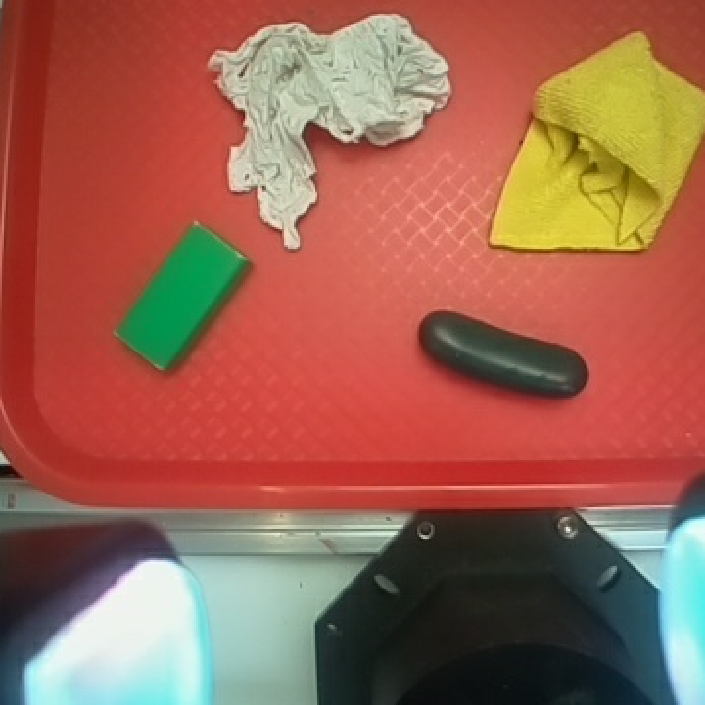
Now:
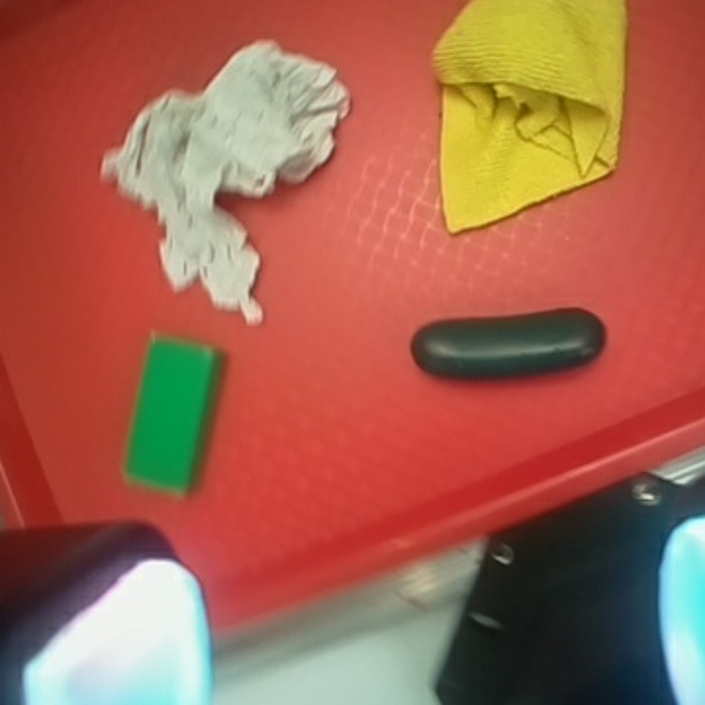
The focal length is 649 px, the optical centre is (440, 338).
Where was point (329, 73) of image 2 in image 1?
[444, 67]
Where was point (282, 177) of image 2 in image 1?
[368, 136]
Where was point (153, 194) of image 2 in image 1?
[246, 102]
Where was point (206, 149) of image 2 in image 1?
[312, 84]
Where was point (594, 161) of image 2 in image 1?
[632, 235]
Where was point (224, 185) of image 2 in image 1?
[316, 121]
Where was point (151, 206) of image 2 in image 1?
[240, 111]
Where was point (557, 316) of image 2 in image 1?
[552, 349]
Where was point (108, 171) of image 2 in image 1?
[214, 64]
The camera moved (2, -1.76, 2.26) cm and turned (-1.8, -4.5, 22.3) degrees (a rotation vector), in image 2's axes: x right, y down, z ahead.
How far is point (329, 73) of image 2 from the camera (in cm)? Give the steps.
Same point in image 1: (444, 67)
Lens distortion: small
Without the rotation = (444, 67) rotated by (1.8, 4.5, -22.3) degrees = (386, 53)
Shift in x = 386 − 329 = 57 px
Pixels from centre = 386 − 440 = -54 px
Depth = (focal length × move right − pixels from centre × move ahead) ÷ shift = (649 × 2 − (-54) × 2.26) ÷ 57 = (1298 − (-122.04)) ÷ 57 = 1420.04 ÷ 57 = 24.9 cm
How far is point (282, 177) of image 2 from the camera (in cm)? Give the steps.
Same point in image 1: (368, 136)
Lens distortion: small
Without the rotation = (368, 136) rotated by (1.8, 4.5, -22.3) degrees = (343, 149)
Shift in x = 343 − 282 = 61 px
Pixels from centre = 343 − 440 = -97 px
Depth = (focal length × move right − pixels from centre × move ahead) ÷ shift = (649 × 2 − (-97) × 2.26) ÷ 61 = (1298 − (-219.22)) ÷ 61 = 1517.22 ÷ 61 = 24.9 cm
